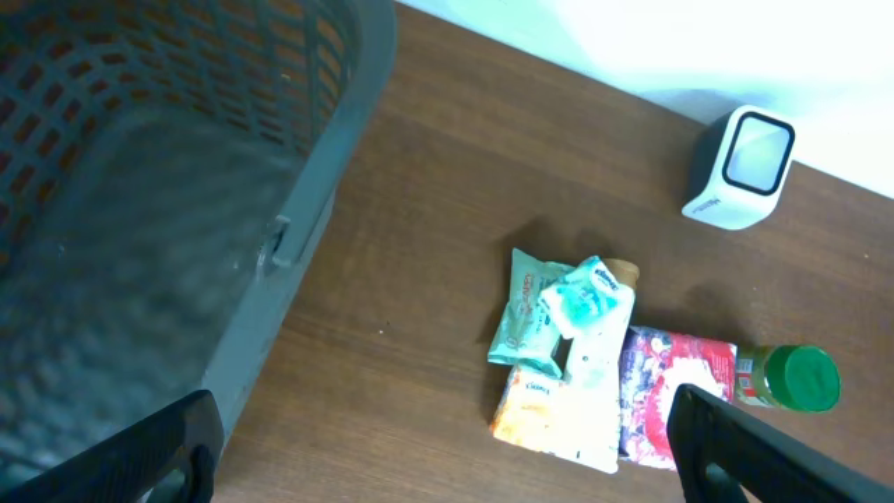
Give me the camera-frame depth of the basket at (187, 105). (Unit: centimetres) From the viewpoint of this photo, the basket at (187, 105) is 44 cm away.
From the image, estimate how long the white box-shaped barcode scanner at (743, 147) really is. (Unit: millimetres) Along its longest axis, the white box-shaped barcode scanner at (743, 147) measures 142 mm.
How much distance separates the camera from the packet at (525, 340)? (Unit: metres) The distance from the camera to the packet at (525, 340) is 0.46 m.
